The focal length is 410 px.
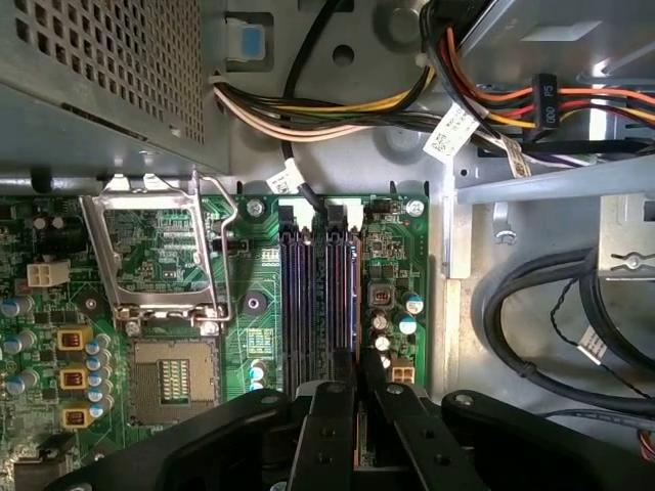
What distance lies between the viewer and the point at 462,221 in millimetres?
189

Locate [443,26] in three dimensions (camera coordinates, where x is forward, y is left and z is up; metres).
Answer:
(0.130, -0.038, 0.073)

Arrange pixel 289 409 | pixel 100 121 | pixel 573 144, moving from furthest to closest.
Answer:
1. pixel 573 144
2. pixel 289 409
3. pixel 100 121

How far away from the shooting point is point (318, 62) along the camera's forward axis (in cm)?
18.6

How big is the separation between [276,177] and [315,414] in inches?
4.57

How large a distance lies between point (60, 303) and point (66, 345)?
0.064 ft

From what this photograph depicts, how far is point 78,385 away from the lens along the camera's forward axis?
0.181 metres

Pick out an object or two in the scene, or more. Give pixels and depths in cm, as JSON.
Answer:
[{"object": "green motherboard", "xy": [257, 339], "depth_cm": 18.7}, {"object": "open silver processor socket", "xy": [175, 380], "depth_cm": 18.8}]

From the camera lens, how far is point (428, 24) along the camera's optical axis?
12.5cm

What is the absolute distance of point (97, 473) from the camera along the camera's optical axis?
0.077 metres

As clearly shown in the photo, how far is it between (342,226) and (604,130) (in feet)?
0.432

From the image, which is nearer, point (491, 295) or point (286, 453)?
point (286, 453)

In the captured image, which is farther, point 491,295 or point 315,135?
point 491,295

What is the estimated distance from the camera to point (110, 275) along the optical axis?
0.171 m

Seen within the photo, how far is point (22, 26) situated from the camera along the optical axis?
57 mm

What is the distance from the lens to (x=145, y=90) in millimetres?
101

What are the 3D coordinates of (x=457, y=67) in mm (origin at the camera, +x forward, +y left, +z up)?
(141, -46, 64)
